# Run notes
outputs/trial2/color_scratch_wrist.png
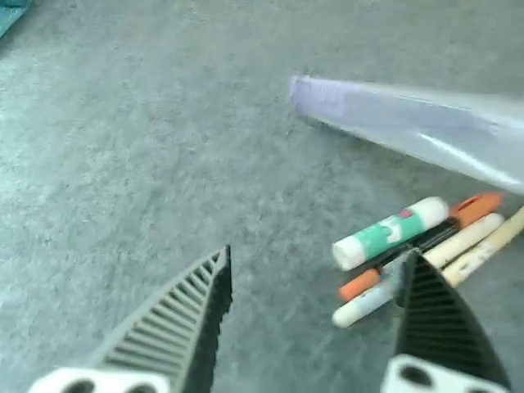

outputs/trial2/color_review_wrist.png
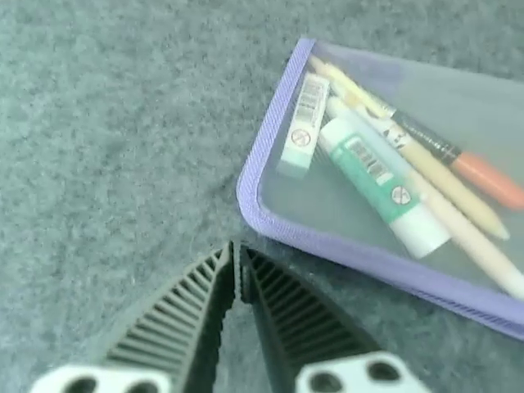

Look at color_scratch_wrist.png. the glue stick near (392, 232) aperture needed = 0.018 m
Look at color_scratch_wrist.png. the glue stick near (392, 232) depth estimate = 0.240 m
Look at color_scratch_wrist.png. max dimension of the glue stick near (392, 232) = 0.088 m
